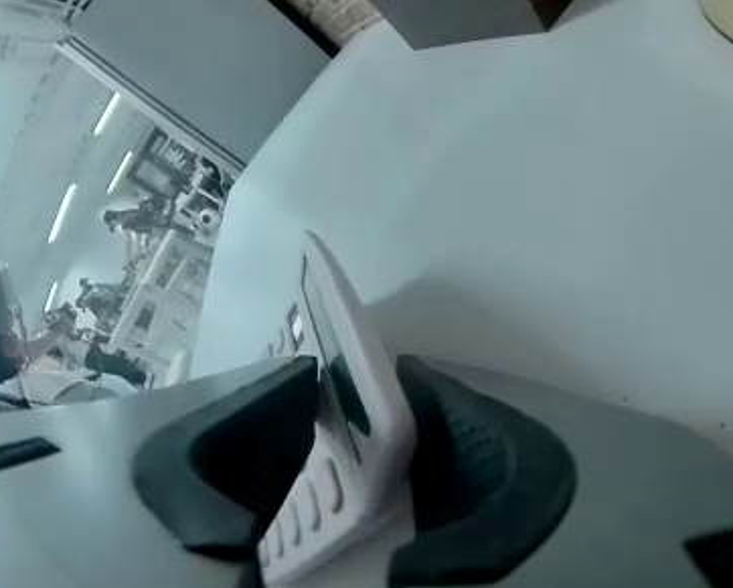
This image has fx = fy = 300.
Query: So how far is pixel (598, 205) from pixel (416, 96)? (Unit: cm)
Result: About 20.1 cm.
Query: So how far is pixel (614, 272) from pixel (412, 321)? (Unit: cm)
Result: About 8.7 cm.
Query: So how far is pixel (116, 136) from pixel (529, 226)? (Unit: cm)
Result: About 509.8 cm.
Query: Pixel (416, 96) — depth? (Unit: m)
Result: About 0.231 m.
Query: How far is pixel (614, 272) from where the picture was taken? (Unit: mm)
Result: About 89 mm.
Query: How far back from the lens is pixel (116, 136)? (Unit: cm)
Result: About 316.3 cm.
